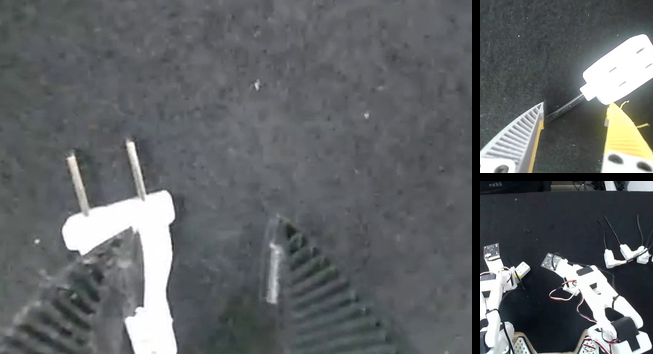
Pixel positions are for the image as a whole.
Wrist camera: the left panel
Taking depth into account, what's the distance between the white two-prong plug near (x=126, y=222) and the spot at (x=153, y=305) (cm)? Somewhere around 2.2 centimetres.
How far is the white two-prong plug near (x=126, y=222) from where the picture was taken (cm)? Around 12.6 centimetres.
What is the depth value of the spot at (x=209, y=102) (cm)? It's roughly 12.5 centimetres from the lens.
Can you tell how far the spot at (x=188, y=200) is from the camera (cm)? I'd estimate 13.1 centimetres.
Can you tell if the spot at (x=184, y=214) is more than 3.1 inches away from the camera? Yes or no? yes
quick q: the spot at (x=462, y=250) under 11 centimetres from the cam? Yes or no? no
